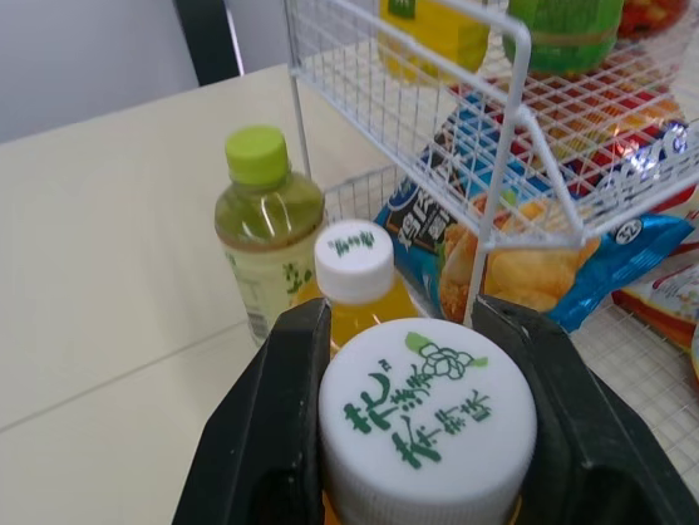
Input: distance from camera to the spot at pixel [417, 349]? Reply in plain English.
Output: About 7.7 cm from the camera.
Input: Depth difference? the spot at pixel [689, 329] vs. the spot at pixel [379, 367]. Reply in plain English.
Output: Roughly 22.0 cm farther from the camera.
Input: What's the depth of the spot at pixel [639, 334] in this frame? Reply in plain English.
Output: About 31.6 cm.
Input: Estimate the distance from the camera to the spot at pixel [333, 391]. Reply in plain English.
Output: I'd say 7.1 cm.
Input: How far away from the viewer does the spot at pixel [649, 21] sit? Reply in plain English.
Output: The depth is 28.2 cm.
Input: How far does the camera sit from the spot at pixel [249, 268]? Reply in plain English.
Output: Depth: 26.4 cm.
